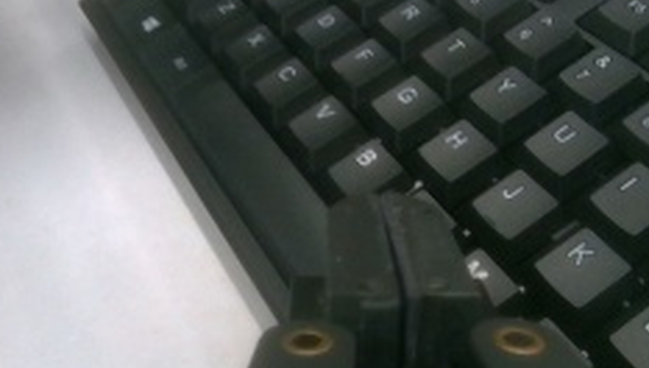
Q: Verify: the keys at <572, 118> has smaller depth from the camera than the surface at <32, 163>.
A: Yes.
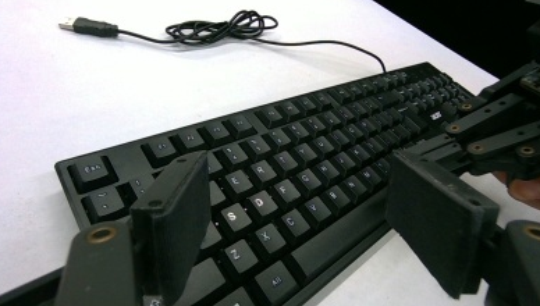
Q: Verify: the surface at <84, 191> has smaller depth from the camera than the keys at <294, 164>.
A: Yes.
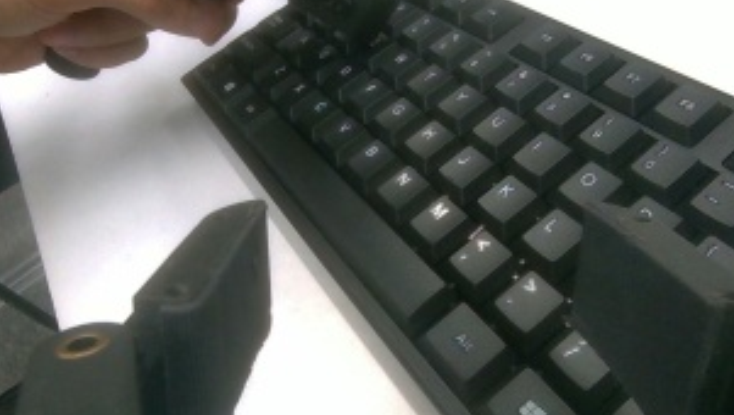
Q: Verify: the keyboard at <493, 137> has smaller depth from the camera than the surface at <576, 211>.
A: No.
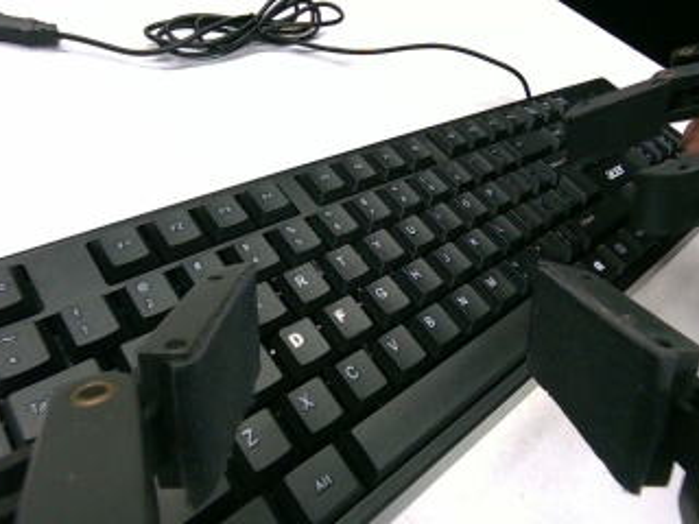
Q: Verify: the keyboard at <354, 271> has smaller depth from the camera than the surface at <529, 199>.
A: Yes.
